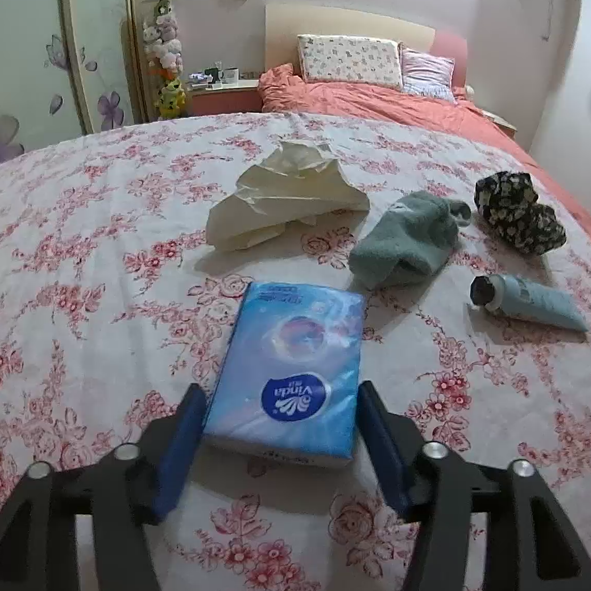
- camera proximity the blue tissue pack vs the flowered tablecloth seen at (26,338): the blue tissue pack
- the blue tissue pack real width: 0.05 m
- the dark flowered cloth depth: 0.18 m
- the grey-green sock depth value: 0.16 m
